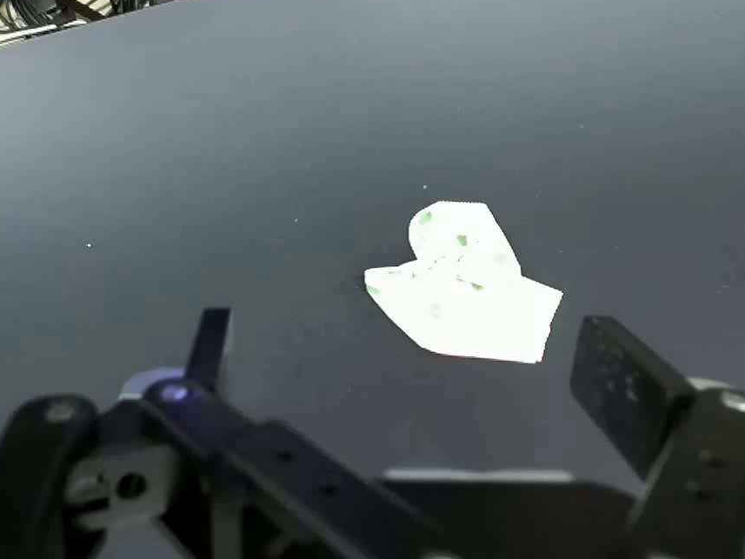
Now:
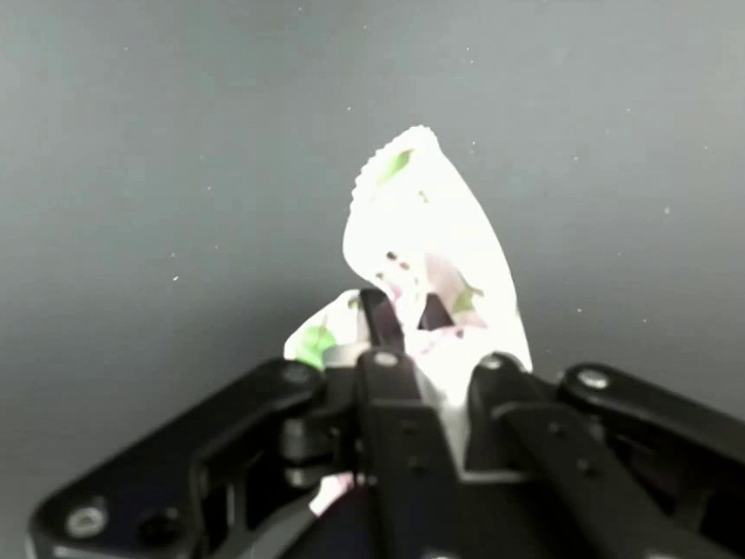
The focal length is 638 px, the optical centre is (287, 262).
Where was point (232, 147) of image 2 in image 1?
[315, 137]
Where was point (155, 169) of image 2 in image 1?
[272, 159]
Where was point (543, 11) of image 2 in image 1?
[488, 19]
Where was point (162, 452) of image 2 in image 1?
on the gripper
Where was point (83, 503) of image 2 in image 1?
on the gripper
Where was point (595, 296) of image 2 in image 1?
[544, 185]
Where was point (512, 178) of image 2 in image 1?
[484, 124]
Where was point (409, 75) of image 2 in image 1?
[412, 74]
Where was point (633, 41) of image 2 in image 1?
[545, 26]
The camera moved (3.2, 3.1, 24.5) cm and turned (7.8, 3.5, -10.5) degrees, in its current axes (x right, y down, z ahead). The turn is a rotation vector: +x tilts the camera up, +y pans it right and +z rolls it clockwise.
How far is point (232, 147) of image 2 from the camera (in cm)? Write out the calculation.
In image 1: (315, 137)
Lens distortion: small
Without the rotation = (315, 137) rotated by (-7.8, -3.5, 10.5) degrees = (290, 229)
Disparity in y = 229 - 147 = 82 px
Pixels from centre = 229 - 262 = -33 px
Depth = (focal length × move down - pixels from centre × move ahead) / disparity = (638 × 3.1 - (-33) × 24.5) / 82 = (1977.8 - (-808.5)) / 82 = 2786.3 / 82 = 34.0 cm
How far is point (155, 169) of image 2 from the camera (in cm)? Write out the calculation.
In image 1: (272, 159)
Lens distortion: small
Without the rotation = (272, 159) rotated by (-7.8, -3.5, 10.5) degrees = (244, 242)
Disparity in x = 244 - 155 = 89 px
Pixels from centre = 244 - 287 = -43 px
Depth = (focal length × move right - pixels from centre × move ahead) / disparity = (638 × 3.2 - (-43) × 24.5) / 89 = (2041.6 - (-1053.5)) / 89 = 3095.1 / 89 = 34.8 cm
